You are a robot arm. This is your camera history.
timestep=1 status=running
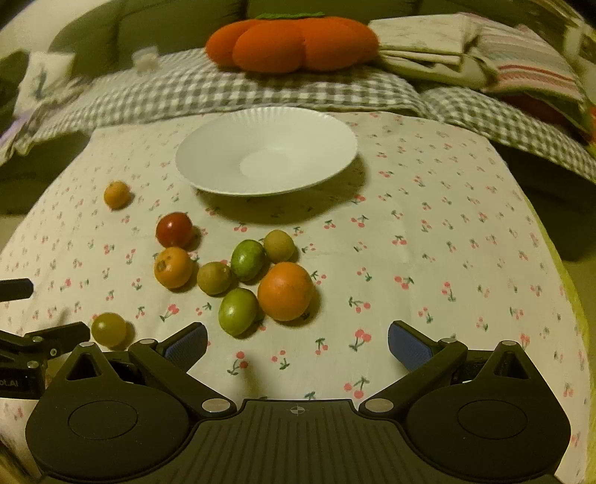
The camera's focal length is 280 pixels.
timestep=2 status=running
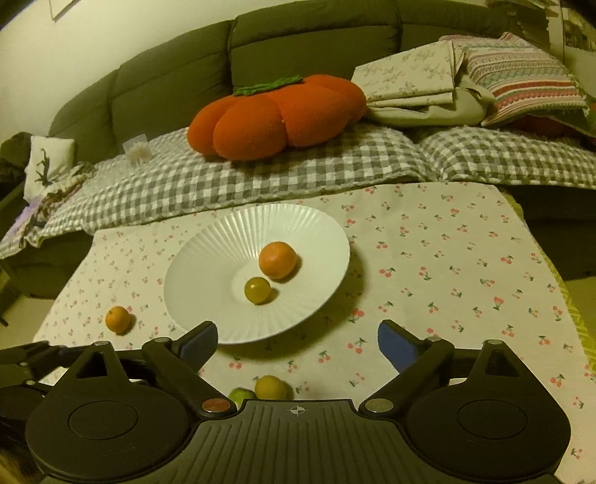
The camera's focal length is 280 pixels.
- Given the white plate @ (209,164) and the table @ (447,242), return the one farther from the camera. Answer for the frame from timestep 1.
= white plate
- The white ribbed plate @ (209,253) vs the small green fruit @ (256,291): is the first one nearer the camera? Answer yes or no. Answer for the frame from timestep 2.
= No.
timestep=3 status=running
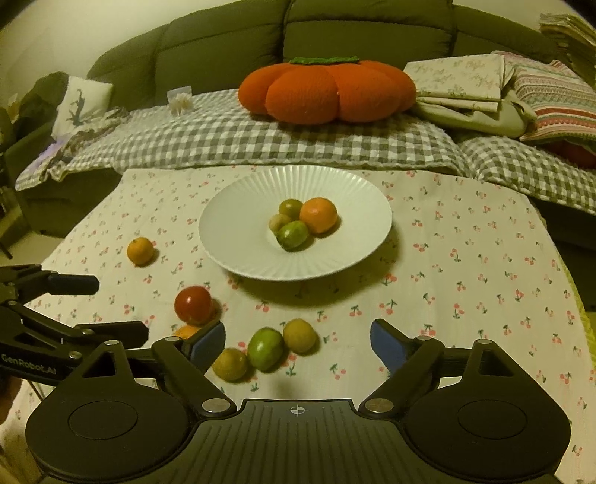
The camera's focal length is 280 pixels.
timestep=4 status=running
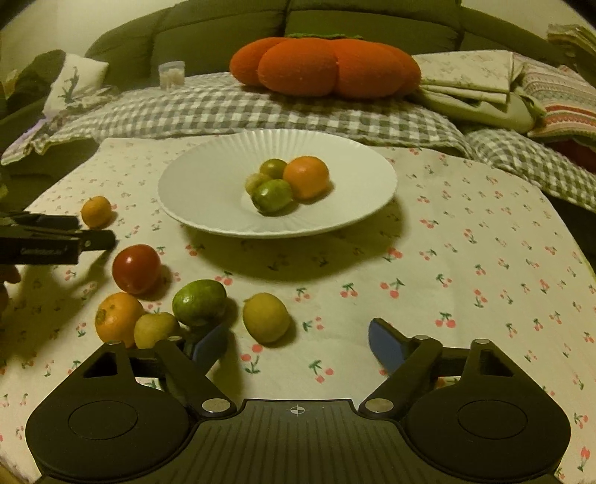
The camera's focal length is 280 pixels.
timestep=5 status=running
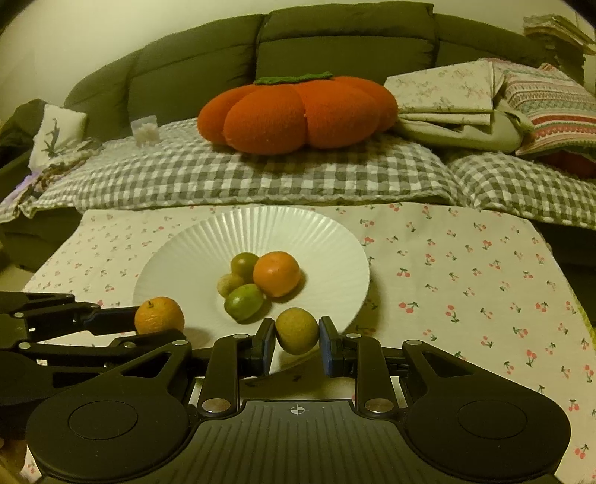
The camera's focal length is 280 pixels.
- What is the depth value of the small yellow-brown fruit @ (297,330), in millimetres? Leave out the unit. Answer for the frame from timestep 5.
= 128
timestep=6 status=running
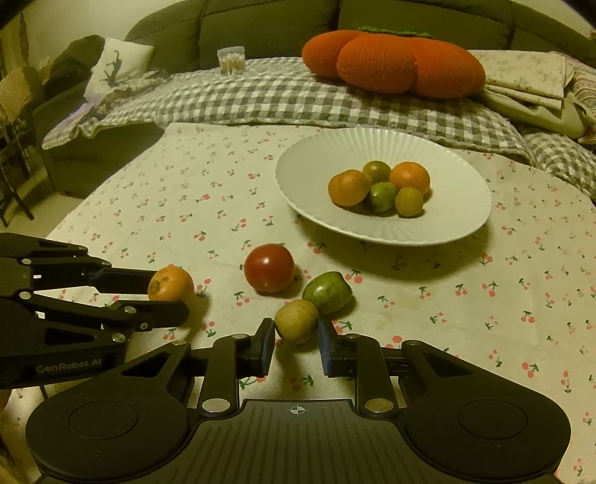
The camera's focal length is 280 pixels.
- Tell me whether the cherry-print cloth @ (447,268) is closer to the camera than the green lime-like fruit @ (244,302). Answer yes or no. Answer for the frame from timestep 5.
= No.
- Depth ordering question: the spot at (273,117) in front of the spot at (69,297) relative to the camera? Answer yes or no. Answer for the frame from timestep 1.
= No.
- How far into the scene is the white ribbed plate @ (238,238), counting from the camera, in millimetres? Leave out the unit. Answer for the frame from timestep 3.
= 300
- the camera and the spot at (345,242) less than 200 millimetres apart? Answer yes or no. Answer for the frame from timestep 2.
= No.
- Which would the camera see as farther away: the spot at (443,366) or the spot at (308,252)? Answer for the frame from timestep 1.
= spot at (308,252)
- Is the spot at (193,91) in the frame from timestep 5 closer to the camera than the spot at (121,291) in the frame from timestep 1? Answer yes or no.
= No.
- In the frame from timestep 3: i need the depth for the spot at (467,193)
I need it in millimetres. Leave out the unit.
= 355
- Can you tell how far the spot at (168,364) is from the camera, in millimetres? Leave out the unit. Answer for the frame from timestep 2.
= 73
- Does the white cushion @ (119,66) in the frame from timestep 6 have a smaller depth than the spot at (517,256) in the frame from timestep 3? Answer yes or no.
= No.
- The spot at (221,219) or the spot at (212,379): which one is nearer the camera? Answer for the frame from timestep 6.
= spot at (212,379)
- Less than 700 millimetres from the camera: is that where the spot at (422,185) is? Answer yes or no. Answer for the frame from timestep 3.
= Yes.
